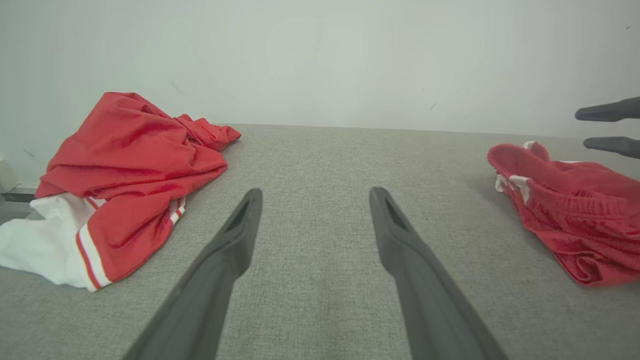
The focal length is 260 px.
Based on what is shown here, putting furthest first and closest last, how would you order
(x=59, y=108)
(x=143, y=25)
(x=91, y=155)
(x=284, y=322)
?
(x=59, y=108) → (x=143, y=25) → (x=91, y=155) → (x=284, y=322)

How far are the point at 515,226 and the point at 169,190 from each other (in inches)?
12.91

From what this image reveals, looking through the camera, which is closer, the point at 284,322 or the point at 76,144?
the point at 284,322

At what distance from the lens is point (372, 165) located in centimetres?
32.4

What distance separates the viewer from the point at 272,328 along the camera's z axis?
16.6cm

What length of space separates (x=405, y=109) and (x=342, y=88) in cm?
15.3

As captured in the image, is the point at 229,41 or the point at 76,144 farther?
the point at 229,41

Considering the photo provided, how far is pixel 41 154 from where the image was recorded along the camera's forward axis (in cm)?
62.0

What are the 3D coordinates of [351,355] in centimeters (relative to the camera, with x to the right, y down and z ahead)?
(2.0, 10.9, 15.5)

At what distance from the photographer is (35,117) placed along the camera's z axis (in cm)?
57.6

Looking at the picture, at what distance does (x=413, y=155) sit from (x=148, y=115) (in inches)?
12.58

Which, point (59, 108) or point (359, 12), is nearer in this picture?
point (359, 12)

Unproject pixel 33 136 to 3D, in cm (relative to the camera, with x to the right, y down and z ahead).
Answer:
(-71.3, -11.0, 59.7)

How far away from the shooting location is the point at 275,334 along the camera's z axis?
163 millimetres

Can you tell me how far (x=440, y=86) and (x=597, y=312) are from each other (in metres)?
0.504

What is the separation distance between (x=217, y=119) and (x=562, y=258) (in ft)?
2.020

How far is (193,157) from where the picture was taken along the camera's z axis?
0.273 meters

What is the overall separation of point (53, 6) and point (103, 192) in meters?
0.546

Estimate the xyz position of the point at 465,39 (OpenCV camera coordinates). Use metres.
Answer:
(0.295, -0.284, 0.531)

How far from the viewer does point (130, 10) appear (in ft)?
1.592

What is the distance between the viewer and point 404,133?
43.5 cm

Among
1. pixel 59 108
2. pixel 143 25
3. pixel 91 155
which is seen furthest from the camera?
pixel 59 108

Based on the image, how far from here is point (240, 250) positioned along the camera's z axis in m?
0.082
